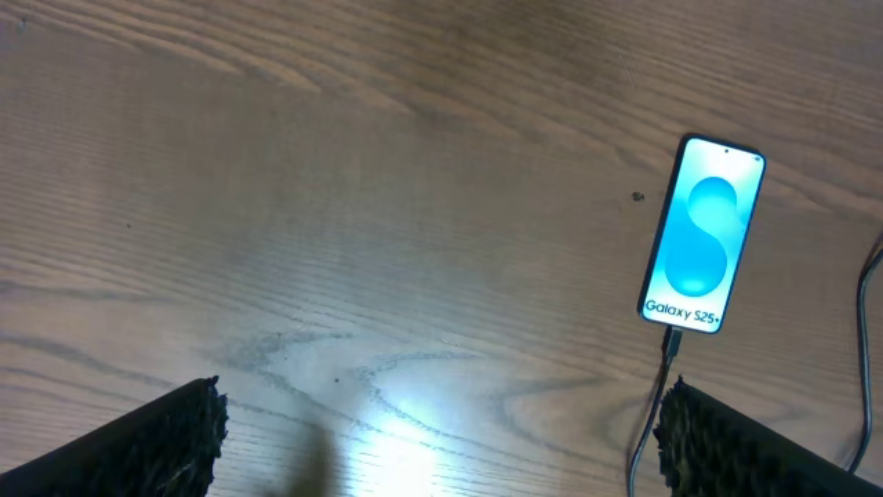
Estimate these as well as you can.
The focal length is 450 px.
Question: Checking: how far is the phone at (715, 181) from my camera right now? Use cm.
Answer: 37.3 cm

